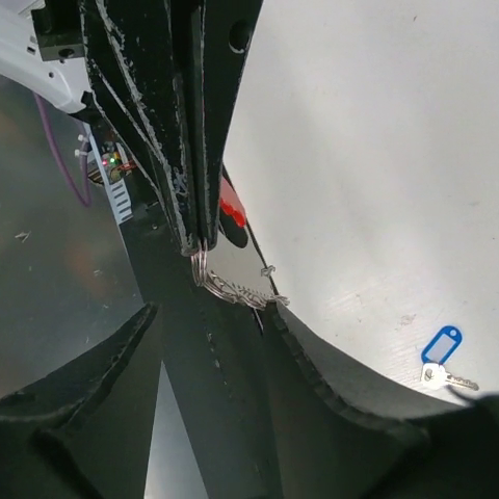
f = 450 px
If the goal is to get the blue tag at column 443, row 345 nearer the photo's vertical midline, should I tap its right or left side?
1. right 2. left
1. right
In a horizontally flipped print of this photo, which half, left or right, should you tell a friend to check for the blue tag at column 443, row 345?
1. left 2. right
1. left
